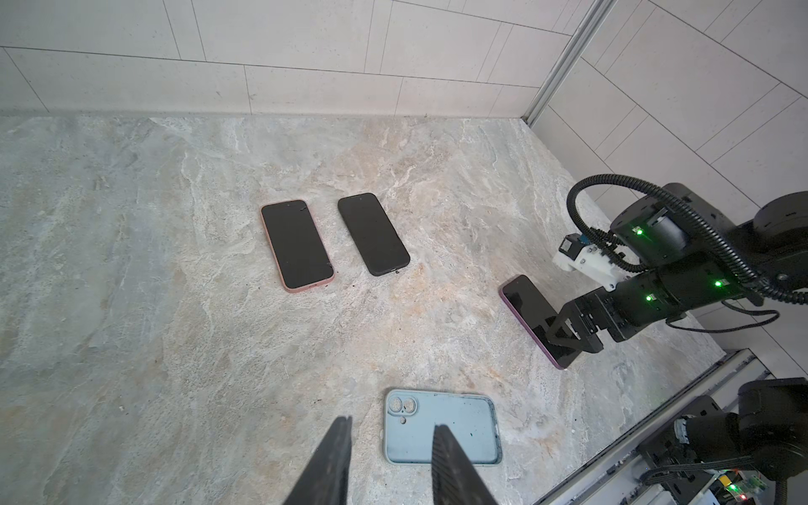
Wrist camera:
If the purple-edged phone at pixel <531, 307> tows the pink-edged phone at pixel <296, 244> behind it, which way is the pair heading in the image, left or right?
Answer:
right
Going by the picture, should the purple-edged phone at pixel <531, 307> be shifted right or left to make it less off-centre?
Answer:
left
